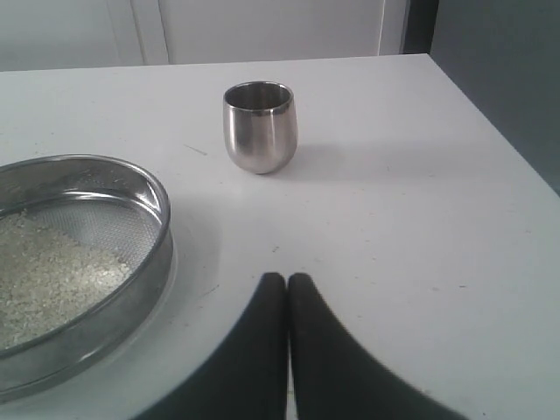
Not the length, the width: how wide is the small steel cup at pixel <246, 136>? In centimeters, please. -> 7.1 centimeters.
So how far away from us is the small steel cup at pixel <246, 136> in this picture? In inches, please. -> 15.9 inches.
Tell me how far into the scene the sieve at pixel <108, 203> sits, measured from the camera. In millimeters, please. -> 401 millimeters.
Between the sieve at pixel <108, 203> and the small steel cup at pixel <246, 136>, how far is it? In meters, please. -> 0.142 meters.
